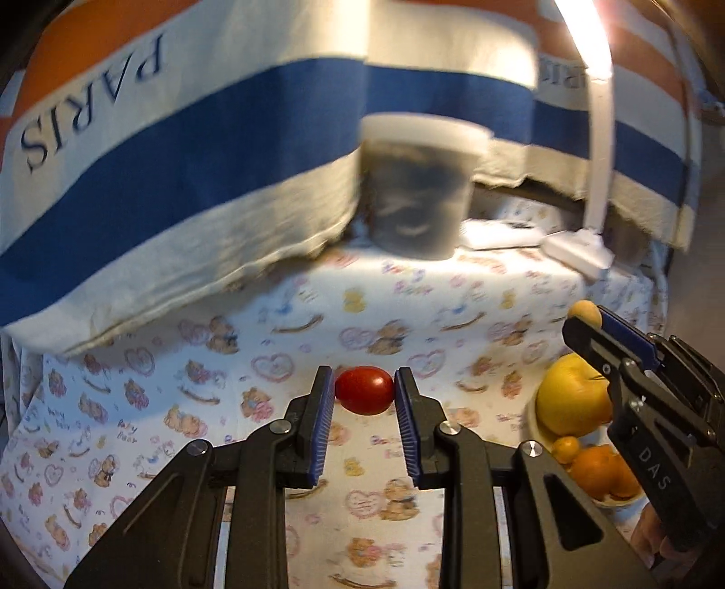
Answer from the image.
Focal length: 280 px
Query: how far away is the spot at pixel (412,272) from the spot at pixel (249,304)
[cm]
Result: Just about 11.9 cm.
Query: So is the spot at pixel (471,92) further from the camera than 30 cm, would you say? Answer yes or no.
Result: no
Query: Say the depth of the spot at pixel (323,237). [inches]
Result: Estimated at 6.5 in.
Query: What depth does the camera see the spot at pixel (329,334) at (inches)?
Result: The depth is 8.2 in.
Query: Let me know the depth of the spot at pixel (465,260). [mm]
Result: Depth: 217 mm.
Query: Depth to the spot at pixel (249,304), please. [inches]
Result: 7.3 in or so.
